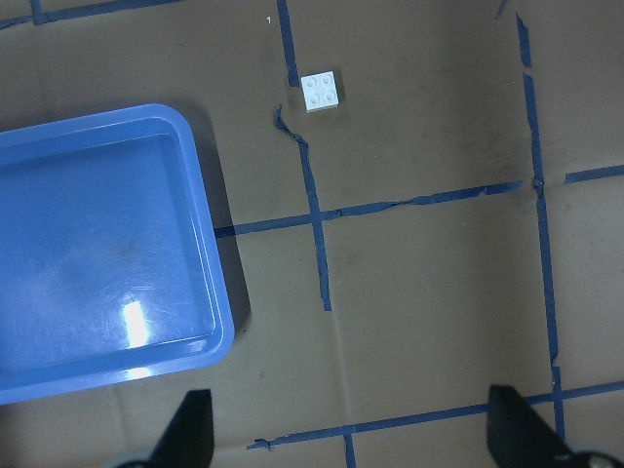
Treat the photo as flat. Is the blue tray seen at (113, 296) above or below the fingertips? above
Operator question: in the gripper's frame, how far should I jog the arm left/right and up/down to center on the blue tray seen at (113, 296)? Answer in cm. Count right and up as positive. (-22.4, -4.3)
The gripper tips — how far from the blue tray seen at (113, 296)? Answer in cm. 38.8
